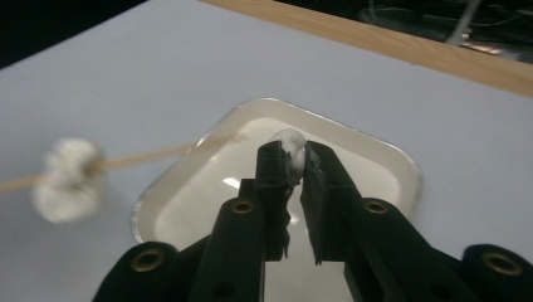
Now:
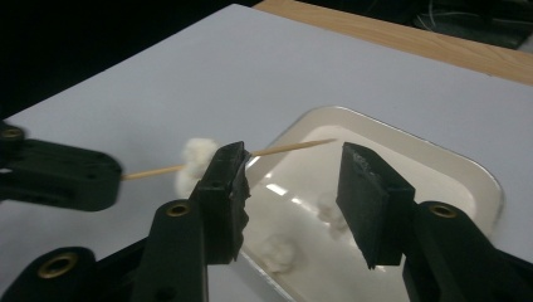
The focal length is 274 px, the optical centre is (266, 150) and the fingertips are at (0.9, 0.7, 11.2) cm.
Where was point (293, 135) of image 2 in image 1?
[224, 128]
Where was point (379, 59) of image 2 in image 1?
[313, 50]
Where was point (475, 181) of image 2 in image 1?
[398, 166]
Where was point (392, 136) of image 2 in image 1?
[323, 126]
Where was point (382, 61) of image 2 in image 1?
[317, 51]
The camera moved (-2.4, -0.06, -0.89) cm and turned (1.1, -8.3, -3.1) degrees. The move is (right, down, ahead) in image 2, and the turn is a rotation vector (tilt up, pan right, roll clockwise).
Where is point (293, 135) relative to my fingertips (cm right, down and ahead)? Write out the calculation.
Same point in image 1: (224, 128)
Lens distortion: small
Corrected for the turn = (224, 128) rotated by (-1.1, 8.3, 3.1) degrees = (265, 132)
Disparity in x = 265 - 293 = -28 px
Pixels from centre = 265 - 266 = -1 px
Depth = (focal length * move right - pixels from centre * move ahead) / disparity = (274 * (-2.4) - (-1) * (-0.89)) / (-28) = (-657.6 - 0.89) / (-28) = -658.49 / (-28) = 23.5 cm
Right of the camera = (x - centre x) * depth / focal length = (293 - 266) * 23.5 / 274 = 2.3 cm
Down from the camera = (y - centre y) * depth / focal length = (135 - 150) * 23.5 / 274 = -1.3 cm
From the fingertips = (right, down, depth) - fingertips = (2.3, -1.3, 23.5) - (0.9, 0.7, 11.2) = (1.4, -2.0, 12.3) cm
Would the fingertips close on that exact spot? no
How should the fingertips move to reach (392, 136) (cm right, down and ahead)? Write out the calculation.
Same point in image 1: (323, 126)
Lens distortion: small
Corrected for the turn = (323, 126) rotated by (-1.1, 8.3, 3.1) degrees = (367, 135)
Disparity in x = 367 - 392 = -25 px
Pixels from centre = 367 - 266 = 101 px
Depth = (focal length * move right - pixels from centre * move ahead) / disparity = (274 * (-2.4) - 101 * (-0.89)) / (-25) = (-657.6 - (-89.89)) / (-25) = -567.71 / (-25) = 22.7 cm
Right of the camera ~ 10.6 cm
Down from the camera ~ -1.2 cm
From the fingertips = (right, down, depth) - fingertips = (10.6, -1.2, 22.7) - (0.9, 0.7, 11.2) = (9.7, -1.9, 11.5) cm
Would the fingertips close on that exact spot? no
